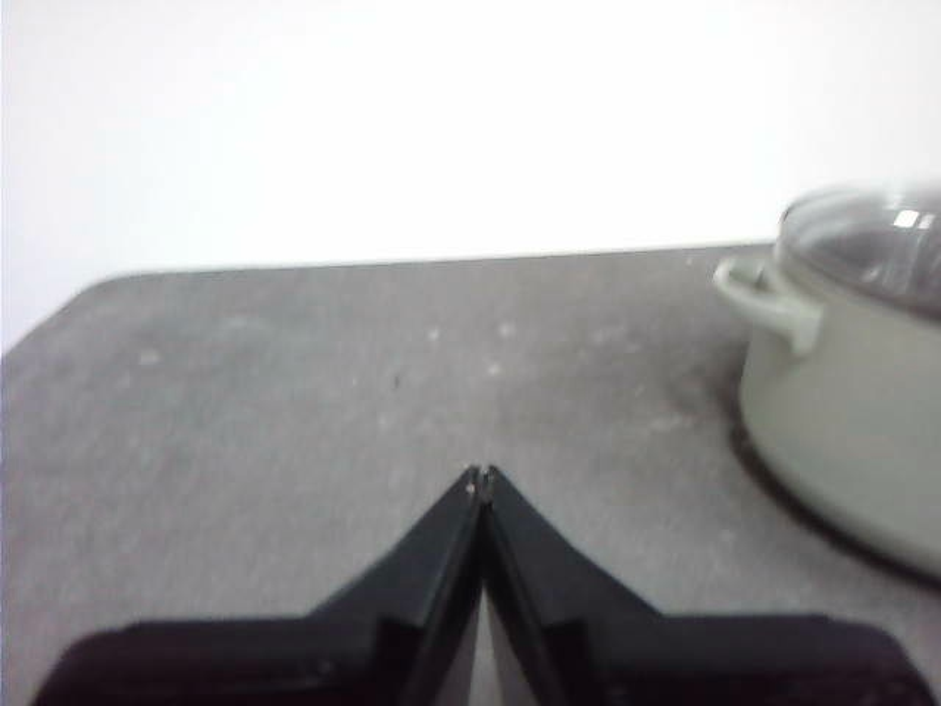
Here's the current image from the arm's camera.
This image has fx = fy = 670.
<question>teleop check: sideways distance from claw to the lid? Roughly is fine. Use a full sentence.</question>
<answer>For the fingers to line up with the lid, the hand should shift 24 centimeters to the right.</answer>
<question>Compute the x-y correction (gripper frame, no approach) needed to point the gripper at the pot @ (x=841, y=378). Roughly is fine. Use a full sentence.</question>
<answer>The alignment correction needed for the pot @ (x=841, y=378) in the tool frame is 17 centimeters to the right and 5 centimeters down.</answer>
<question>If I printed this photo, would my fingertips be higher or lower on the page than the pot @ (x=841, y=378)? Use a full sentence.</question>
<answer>The fingertips are lower in the photo.</answer>
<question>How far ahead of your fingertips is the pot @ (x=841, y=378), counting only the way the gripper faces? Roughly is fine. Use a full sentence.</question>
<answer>Depth-wise, along the approach, the pot lies in front of the fingers by 18 centimeters.</answer>
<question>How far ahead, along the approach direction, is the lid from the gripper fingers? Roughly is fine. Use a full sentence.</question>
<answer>The along-axis distance from the fingertips to the lid works out to 31 centimeters.</answer>
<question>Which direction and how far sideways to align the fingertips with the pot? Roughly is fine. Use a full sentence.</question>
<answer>Relative to the jaws, the side-to-side position of the pot is 17 centimeters to the right.</answer>
